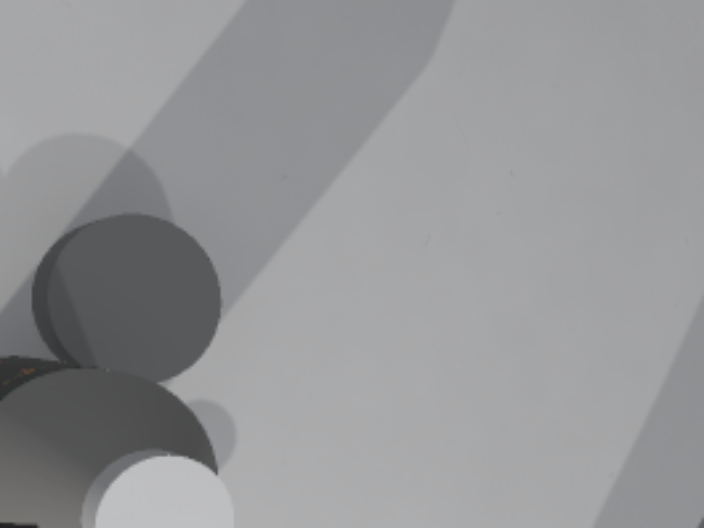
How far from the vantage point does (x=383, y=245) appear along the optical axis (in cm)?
49.6

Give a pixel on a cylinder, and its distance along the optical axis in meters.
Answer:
[128,298], 0.420 meters

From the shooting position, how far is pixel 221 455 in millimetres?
463

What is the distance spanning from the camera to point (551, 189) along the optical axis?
533 millimetres

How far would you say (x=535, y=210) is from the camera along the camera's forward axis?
0.529m

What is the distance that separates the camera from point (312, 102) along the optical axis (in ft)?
1.594

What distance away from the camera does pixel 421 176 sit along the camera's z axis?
505 mm

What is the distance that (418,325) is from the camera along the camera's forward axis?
0.502 meters

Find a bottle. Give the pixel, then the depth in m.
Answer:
[59, 462], 0.276 m
